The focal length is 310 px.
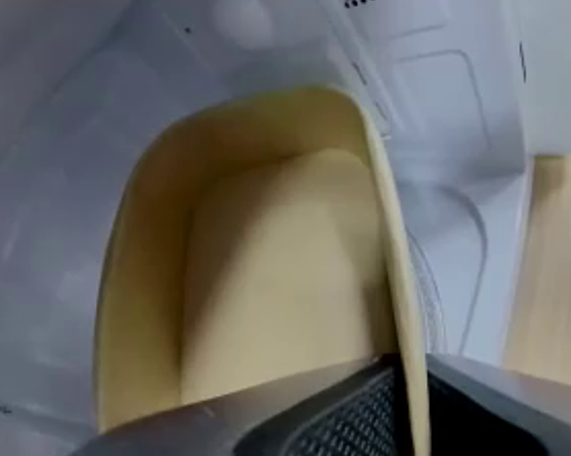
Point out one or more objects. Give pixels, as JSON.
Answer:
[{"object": "pale yellow container", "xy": [249, 278]}]

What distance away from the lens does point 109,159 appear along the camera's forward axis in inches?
9.93

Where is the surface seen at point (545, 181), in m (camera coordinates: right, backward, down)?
(0.174, -0.160, -0.031)

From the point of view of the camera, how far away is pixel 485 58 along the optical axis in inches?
3.77

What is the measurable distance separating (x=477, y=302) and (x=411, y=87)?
0.111 metres

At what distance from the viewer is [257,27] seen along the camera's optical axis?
0.146 m

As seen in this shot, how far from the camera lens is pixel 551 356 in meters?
0.120

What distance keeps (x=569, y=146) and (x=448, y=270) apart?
0.121 metres

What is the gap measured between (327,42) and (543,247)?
173 mm

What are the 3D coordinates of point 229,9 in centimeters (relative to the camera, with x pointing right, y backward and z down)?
(-3.5, -14.3, -10.9)

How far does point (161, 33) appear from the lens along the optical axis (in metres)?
0.186

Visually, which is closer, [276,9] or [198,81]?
[276,9]

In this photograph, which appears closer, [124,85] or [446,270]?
[446,270]

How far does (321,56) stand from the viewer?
14.2cm

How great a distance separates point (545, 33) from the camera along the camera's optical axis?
3.66 inches

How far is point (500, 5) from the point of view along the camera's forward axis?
0.247ft

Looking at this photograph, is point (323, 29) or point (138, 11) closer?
point (323, 29)
